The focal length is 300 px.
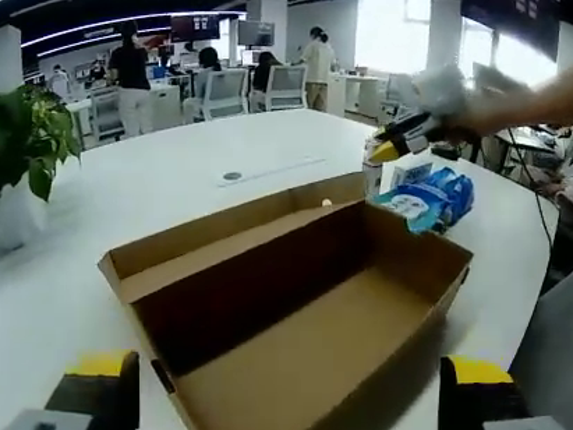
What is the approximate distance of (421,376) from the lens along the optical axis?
0.23 meters

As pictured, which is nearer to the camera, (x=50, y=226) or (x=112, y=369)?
(x=112, y=369)

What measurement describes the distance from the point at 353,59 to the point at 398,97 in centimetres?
133.3

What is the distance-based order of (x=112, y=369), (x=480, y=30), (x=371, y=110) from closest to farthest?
(x=112, y=369) → (x=480, y=30) → (x=371, y=110)

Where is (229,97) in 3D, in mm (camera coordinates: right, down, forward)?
(-556, -1144, 2662)

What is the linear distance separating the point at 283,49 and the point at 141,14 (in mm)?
3222

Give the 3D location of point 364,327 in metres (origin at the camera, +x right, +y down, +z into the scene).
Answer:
(0.084, 0.120, 0.292)

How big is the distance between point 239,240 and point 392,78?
4.63 m

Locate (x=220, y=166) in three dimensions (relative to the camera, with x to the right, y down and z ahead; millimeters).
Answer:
(-156, -114, 683)

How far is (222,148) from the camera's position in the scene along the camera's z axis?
0.81 metres

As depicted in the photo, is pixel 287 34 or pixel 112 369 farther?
pixel 287 34

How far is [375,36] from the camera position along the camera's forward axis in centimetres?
434.7

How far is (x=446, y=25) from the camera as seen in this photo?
11.111 ft

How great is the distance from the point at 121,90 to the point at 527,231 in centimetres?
298.6

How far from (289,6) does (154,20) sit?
9.799 feet

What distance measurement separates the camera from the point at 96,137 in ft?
8.25

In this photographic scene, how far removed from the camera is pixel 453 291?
24.4 cm

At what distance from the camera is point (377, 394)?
22.4cm

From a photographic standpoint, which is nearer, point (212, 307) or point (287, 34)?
point (212, 307)

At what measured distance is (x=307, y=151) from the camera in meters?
0.79

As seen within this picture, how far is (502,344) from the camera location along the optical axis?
9.95 inches

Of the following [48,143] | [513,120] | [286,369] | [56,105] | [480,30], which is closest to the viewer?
[286,369]

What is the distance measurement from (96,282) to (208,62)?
2.74m
